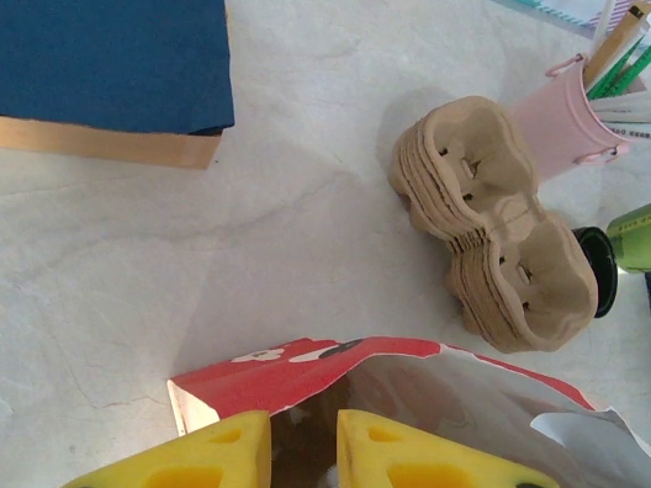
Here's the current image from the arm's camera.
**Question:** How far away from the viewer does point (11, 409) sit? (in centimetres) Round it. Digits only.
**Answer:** 29

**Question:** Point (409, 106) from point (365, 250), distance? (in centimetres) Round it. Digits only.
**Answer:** 17

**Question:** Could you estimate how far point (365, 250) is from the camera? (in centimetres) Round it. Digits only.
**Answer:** 44

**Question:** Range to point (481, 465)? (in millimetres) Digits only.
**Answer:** 69

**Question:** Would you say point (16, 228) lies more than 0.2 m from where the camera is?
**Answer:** Yes

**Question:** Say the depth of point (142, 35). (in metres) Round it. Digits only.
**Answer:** 0.36

